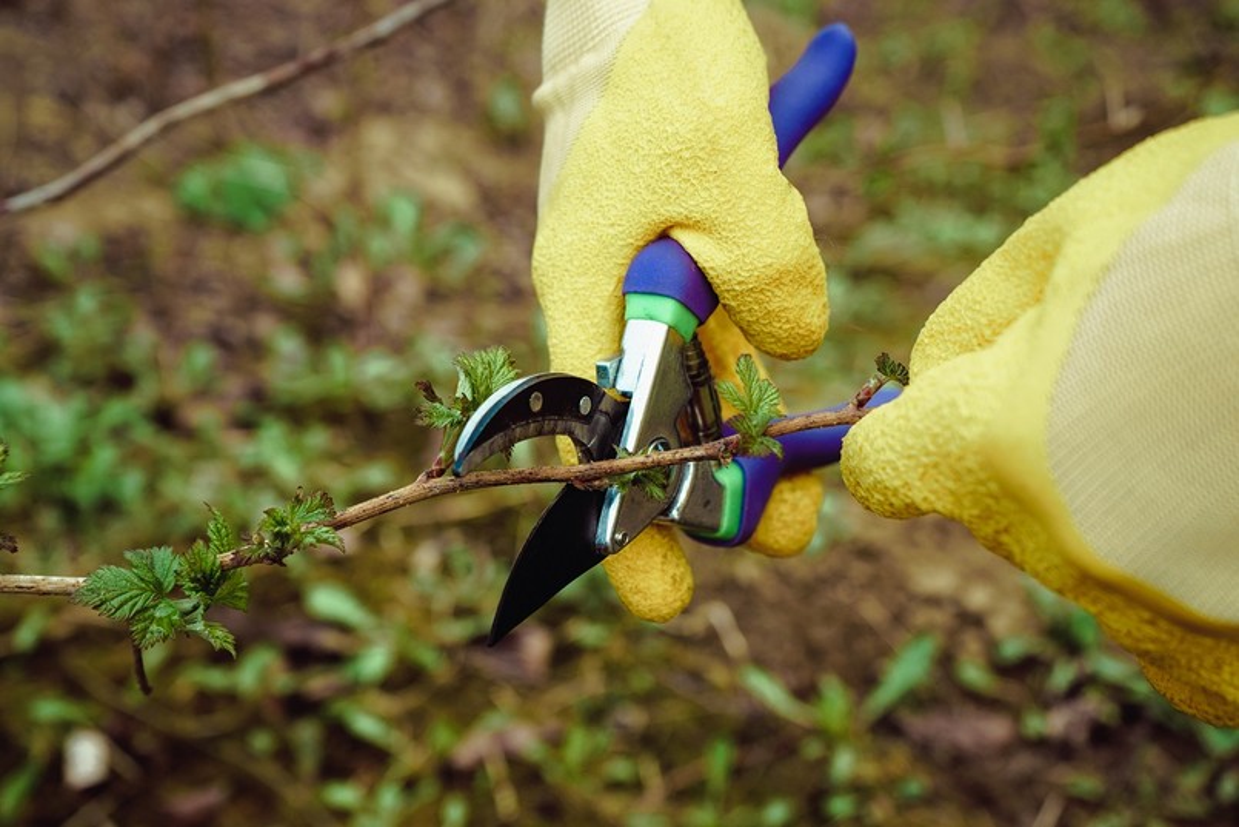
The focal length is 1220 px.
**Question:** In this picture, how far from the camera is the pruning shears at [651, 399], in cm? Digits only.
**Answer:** 35.0

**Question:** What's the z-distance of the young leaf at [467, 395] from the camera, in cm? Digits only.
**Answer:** 31.7

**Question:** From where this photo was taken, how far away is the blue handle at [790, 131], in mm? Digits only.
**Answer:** 381

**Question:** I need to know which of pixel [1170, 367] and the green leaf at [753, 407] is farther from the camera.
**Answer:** green leaf at [753, 407]

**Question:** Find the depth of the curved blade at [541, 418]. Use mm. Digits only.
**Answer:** 321

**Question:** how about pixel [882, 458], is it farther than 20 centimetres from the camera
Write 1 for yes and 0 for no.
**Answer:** 1

